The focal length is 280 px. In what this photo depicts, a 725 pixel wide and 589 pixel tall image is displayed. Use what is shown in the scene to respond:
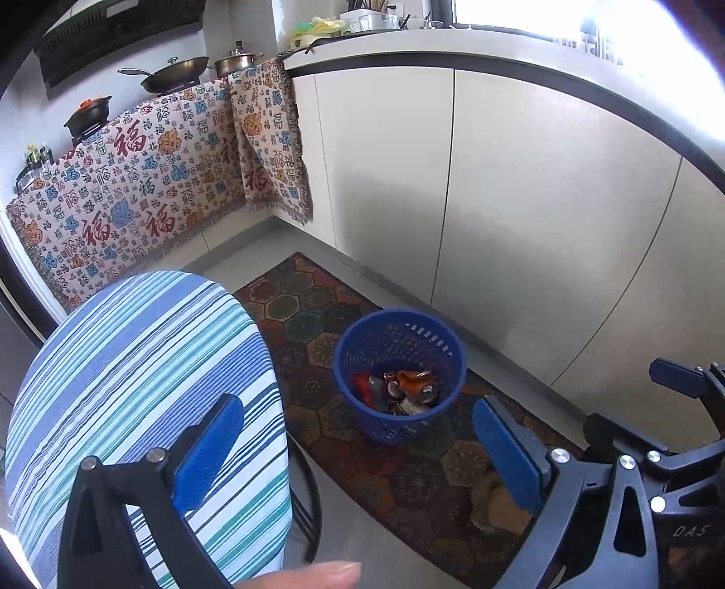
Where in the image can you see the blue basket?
(435, 408)

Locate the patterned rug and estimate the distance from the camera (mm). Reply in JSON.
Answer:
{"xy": [426, 480], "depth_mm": 546}

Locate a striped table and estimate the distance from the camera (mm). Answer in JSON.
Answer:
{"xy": [136, 381], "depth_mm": 253}

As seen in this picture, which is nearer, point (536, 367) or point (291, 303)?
point (536, 367)

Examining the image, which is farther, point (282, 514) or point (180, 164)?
point (180, 164)

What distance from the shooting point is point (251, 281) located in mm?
1039

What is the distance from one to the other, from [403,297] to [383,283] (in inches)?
3.49

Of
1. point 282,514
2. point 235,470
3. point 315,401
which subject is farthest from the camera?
point 315,401

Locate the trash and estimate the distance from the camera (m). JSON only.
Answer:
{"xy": [407, 388], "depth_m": 0.612}

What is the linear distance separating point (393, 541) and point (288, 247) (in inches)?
44.92

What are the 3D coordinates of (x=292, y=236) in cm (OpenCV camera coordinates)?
(-30.0, -34.8, 122.8)

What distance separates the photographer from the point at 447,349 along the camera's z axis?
546mm

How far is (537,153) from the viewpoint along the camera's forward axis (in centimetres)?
32.2

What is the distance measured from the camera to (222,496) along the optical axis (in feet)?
0.57

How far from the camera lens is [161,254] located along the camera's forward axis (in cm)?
86.4

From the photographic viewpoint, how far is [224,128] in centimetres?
77.1

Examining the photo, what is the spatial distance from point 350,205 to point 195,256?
0.70 m

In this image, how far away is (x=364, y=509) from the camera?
1.689ft

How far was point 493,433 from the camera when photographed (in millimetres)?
85

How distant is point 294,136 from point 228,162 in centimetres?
34.0

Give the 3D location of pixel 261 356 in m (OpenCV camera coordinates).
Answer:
(-0.100, 0.046, 0.275)
